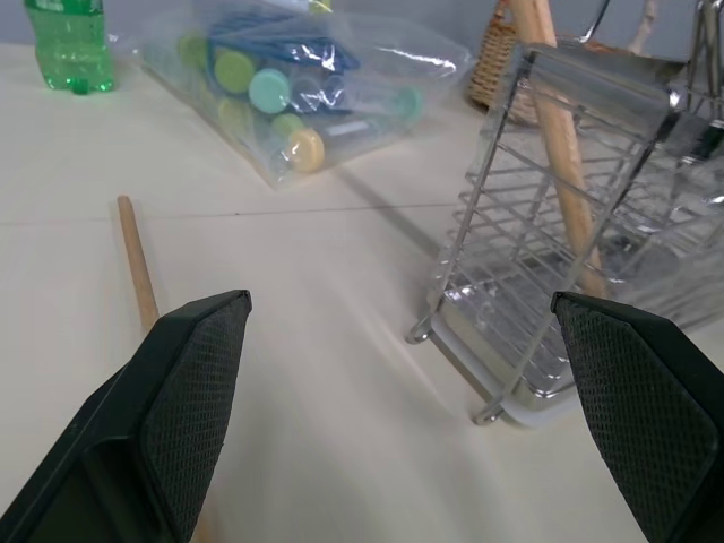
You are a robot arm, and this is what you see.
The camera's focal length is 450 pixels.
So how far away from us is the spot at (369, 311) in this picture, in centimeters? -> The spot at (369, 311) is at a depth of 24.2 cm.
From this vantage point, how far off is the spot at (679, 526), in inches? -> The camera is separated from the spot at (679, 526) by 2.5 in.
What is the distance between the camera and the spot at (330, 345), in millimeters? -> Looking through the camera, the spot at (330, 345) is about 216 mm away.
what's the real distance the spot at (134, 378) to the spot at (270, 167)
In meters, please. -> The direct distance between the spot at (134, 378) and the spot at (270, 167) works out to 0.299 m.
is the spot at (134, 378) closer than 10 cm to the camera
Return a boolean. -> True
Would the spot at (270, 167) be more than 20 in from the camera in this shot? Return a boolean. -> False
